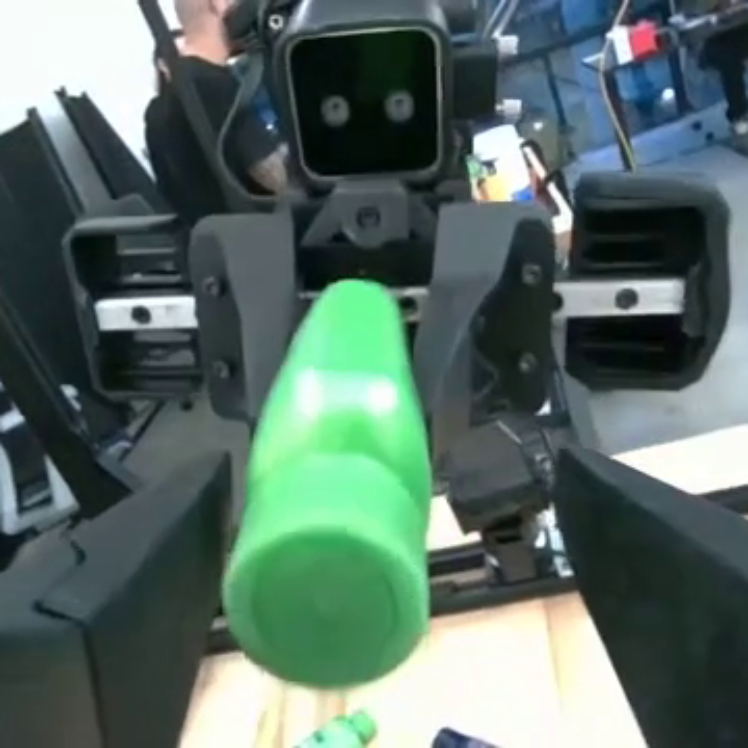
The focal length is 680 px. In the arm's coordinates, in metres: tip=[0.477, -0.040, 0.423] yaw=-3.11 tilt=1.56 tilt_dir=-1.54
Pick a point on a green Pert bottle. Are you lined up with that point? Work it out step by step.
Green Pert bottle: pixel (327, 584)
Where the gripper would land if lowered straight down: (407, 486)
Error right in the image ≈ -0.007 m
Error up in the image ≈ -0.039 m
Image right, in the arm's axes = (cos(yaw), sin(yaw)) = (cos(-3.11), sin(-3.11)) = (-1.000, -0.032)
Image up, in the arm's axes = (-sin(yaw), cos(yaw)) = (0.032, -1.000)
Move = error right × image right + error up × image up = -0.007 × (-1.000, -0.032) + (-0.039) × (0.032, -1.000) = (0.006, 0.039) m
Target = tip + move = (0.477, -0.040) + (0.006, 0.039) = (0.483, -0.001) m
Length of the move = √(0.006² + 0.039²) = 0.039 m
Lined up (within 0.02 m)? 0.039 ≥ 0.02, so no
